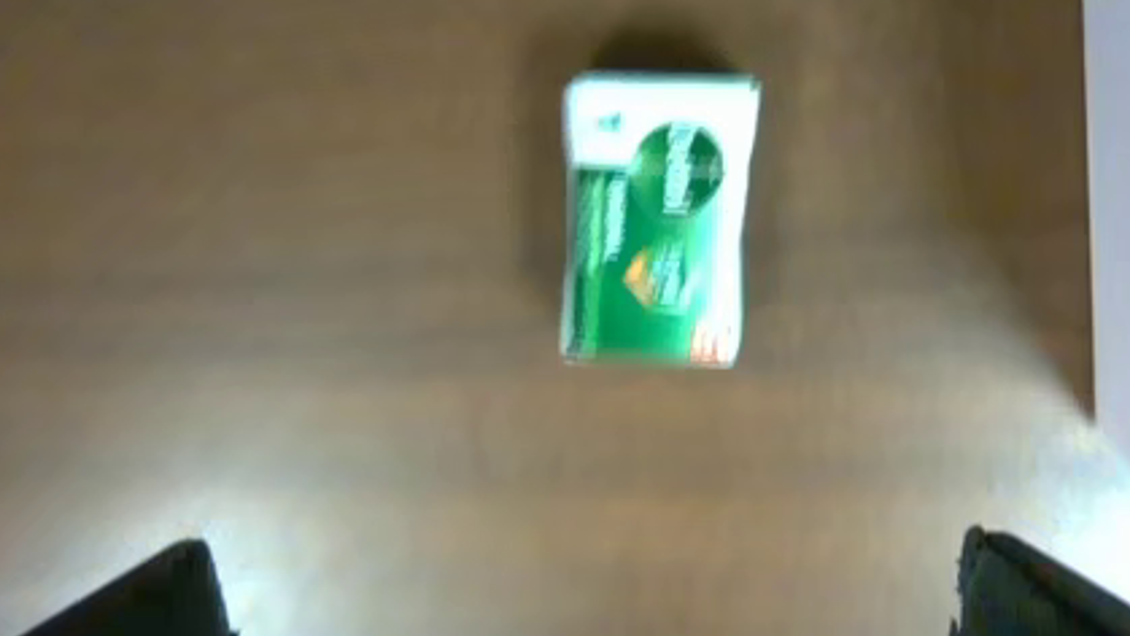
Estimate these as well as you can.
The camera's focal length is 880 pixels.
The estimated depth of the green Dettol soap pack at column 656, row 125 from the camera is 25.8 centimetres.
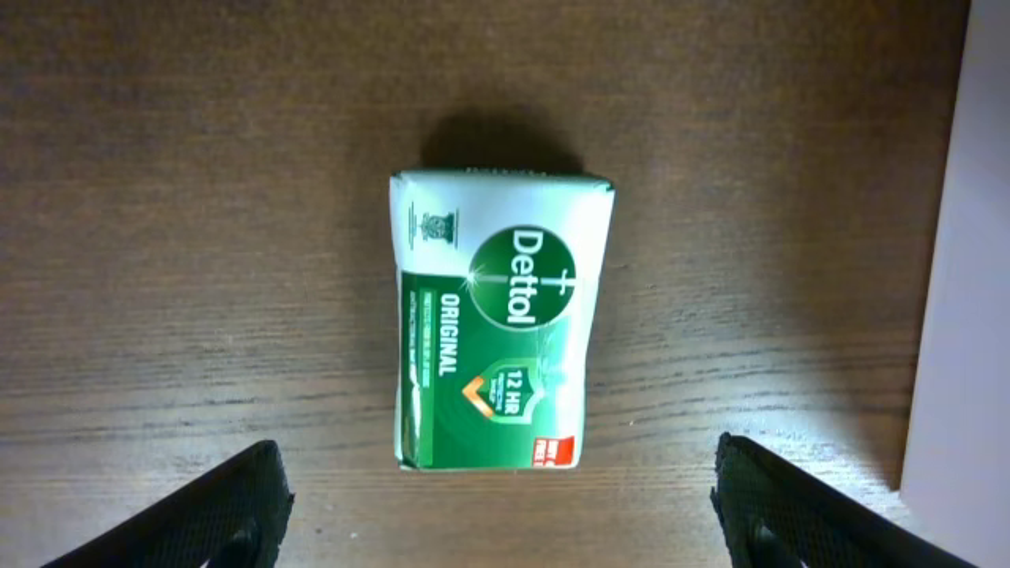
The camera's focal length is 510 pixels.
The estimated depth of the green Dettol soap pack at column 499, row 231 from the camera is 12.7 centimetres.
